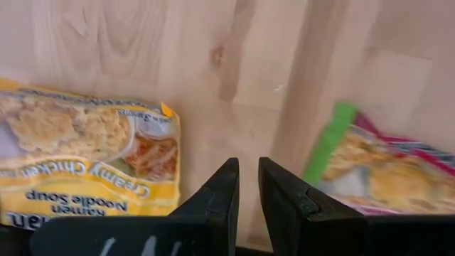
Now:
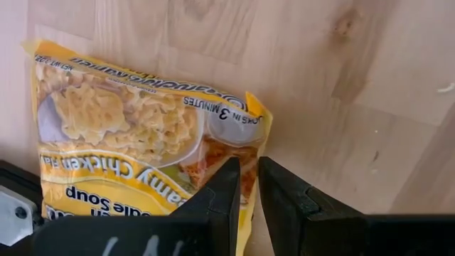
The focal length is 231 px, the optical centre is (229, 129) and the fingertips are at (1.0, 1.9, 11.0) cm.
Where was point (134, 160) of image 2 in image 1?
[86, 159]
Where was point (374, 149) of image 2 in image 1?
[250, 129]
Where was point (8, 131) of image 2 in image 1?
out of view
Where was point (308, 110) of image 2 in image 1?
[205, 109]
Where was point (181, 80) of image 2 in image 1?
[114, 97]
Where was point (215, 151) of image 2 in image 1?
[145, 143]
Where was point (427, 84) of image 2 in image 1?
[268, 87]
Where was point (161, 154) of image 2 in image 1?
[105, 151]
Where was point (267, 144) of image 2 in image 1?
[181, 135]
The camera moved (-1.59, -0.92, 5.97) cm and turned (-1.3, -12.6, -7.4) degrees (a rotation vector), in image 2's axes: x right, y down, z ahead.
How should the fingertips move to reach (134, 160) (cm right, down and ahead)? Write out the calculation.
Match in image 1: (86, 159)
Lens distortion: small
Corrected for the turn = (86, 159) rotated by (1.3, 12.6, 7.4) degrees = (147, 137)
Disparity in y = 137 - 160 = -23 px
Pixels from centre = 137 - 129 = 8 px
Depth = (focal length * move down - pixels from centre * move ahead) / disparity = (231 * (-0.92) - 8 * 5.97) / (-23) = (-212.52 - 47.76) / (-23) = -260.28 / (-23) = 11.3 cm
Right of the camera = (x - centre x) * depth / focal length = (134 - 229) * 11.3 / 231 = -4.6 cm
Down from the camera = (y - centre y) * depth / focal length = (160 - 129) * 11.3 / 231 = 1.5 cm
Offset = (right, down, depth) - fingertips = (-4.6, 1.5, 11.3) - (1.0, 1.9, 11.0) = (-5.6, -0.4, 0.3) cm
Between the fingers? no
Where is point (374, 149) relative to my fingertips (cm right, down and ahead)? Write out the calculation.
Match in image 1: (250, 129)
Lens distortion: small
Corrected for the turn = (250, 129) rotated by (1.3, 12.6, 7.4) degrees = (303, 130)
Disparity in x = 303 - 374 = -71 px
Pixels from centre = 303 - 229 = 74 px
Depth = (focal length * move right - pixels from centre * move ahead) / disparity = (231 * (-1.59) - 74 * 5.97) / (-71) = (-367.29 - 441.78) / (-71) = -809.07 / (-71) = 11.4 cm
Right of the camera = (x - centre x) * depth / focal length = (374 - 229) * 11.4 / 231 = 7.2 cm
Down from the camera = (y - centre y) * depth / focal length = (149 - 129) * 11.4 / 231 = 1.0 cm
Offset = (right, down, depth) - fingertips = (7.2, 1.0, 11.4) - (1.0, 1.9, 11.0) = (6.2, -0.9, 0.4) cm
Between the fingers? no
